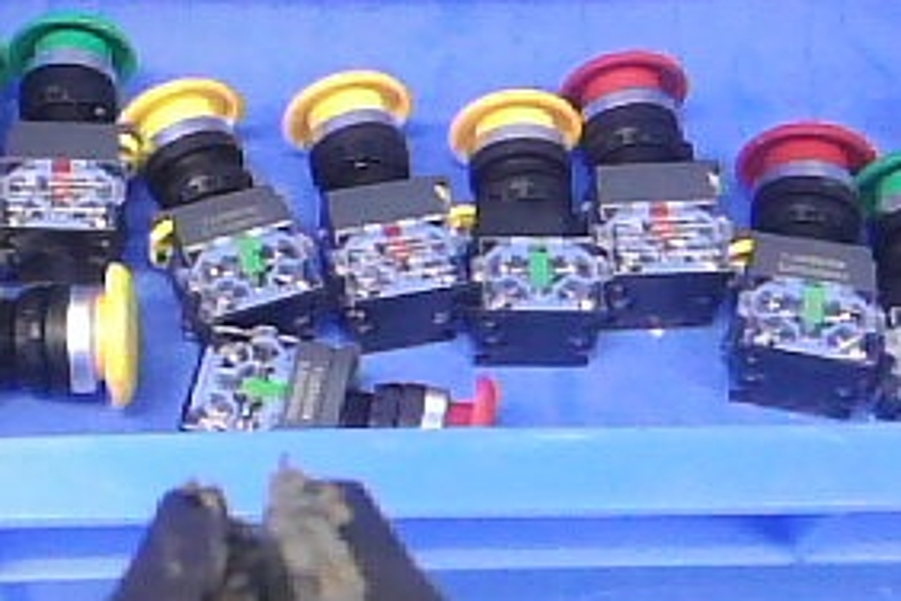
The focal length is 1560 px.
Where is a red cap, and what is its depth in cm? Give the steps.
Pixel: (640, 65)
Edges: (566, 80), (684, 73)
Size in the image = √((684 - 566)² + (80 - 73)²) = 118 px
Physical size ≈ 3.5 cm
Depth = focal length · physical size / size in the image = 1560 · 3.5 / 118 = 46.3 cm
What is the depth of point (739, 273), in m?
0.428
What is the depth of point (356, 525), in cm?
11.4
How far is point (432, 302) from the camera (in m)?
0.424
